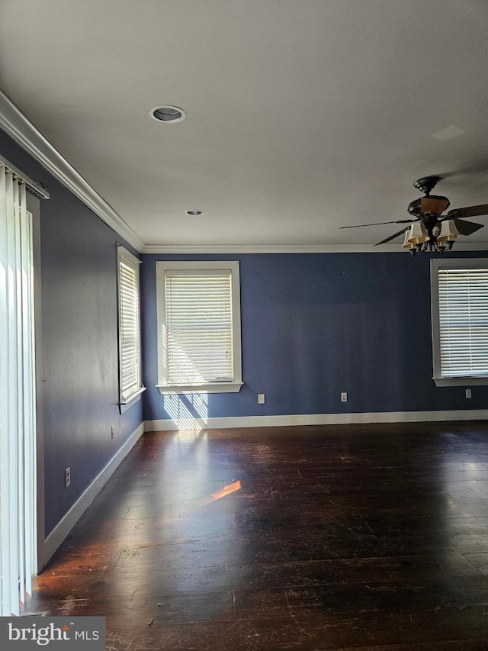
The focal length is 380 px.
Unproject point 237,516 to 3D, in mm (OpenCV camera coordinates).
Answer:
(-46, 1360, 2699)

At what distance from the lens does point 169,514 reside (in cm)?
277

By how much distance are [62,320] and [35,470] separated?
0.95 meters

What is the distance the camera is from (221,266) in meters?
5.16

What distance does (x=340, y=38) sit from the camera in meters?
1.43

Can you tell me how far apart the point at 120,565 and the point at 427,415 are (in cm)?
456

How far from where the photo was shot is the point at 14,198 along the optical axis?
71.3 inches

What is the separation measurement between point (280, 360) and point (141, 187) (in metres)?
3.07

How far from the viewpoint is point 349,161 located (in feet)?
8.34

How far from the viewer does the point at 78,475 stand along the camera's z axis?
8.98 ft

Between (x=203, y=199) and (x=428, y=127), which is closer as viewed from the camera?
(x=428, y=127)

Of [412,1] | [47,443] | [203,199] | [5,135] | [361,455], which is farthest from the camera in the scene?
[361,455]

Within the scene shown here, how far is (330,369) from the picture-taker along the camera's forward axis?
5.27 metres

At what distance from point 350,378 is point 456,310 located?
70.9 inches

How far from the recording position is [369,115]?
197cm

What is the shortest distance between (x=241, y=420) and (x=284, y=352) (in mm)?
1102

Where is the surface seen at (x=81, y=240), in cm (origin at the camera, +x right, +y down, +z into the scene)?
(-126, -66, 292)

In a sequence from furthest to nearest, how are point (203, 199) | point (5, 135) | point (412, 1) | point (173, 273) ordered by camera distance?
1. point (173, 273)
2. point (203, 199)
3. point (5, 135)
4. point (412, 1)

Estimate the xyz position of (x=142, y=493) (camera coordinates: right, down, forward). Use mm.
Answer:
(-844, 1390, 3135)

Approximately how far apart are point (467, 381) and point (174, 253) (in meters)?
4.45

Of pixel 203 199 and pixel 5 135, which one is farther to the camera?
pixel 203 199

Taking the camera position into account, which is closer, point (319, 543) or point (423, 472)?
point (319, 543)

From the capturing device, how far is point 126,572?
6.90 ft
